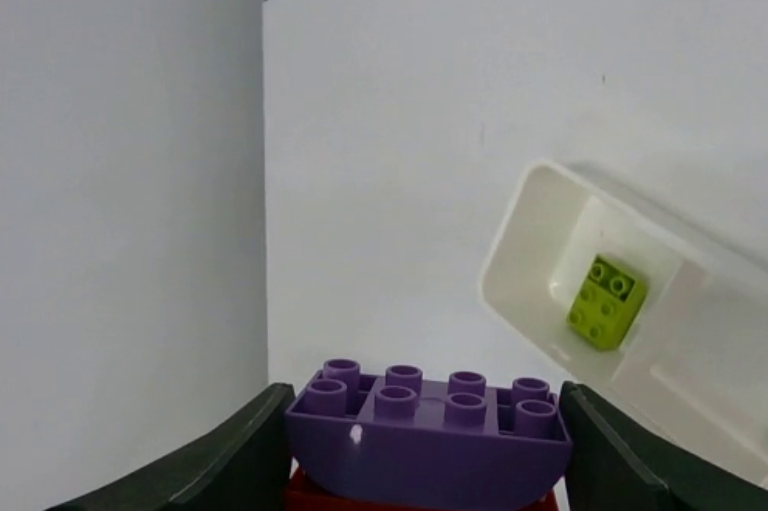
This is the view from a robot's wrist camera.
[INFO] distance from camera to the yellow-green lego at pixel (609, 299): 35.3cm.
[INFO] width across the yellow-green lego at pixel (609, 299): 3.5cm.
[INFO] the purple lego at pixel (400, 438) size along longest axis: 6.0cm.
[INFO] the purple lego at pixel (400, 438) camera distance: 12.8cm.
